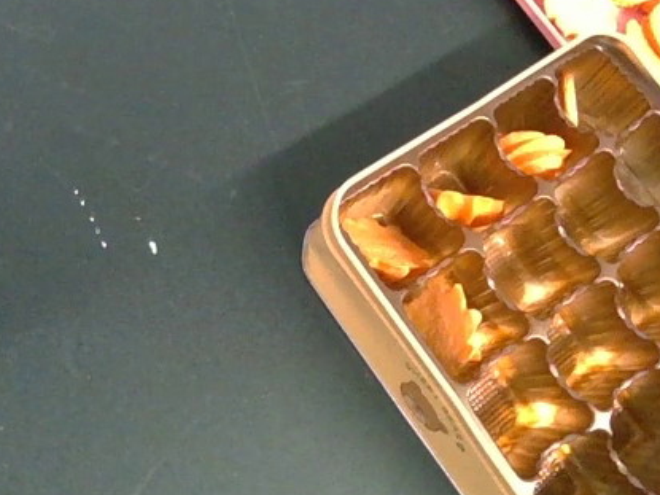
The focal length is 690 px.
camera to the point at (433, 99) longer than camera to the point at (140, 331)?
yes

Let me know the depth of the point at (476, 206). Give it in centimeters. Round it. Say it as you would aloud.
twenty-nine centimetres

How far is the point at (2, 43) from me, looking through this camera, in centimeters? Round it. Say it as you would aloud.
thirty-one centimetres

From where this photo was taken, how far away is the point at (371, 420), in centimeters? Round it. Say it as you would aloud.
thirty centimetres

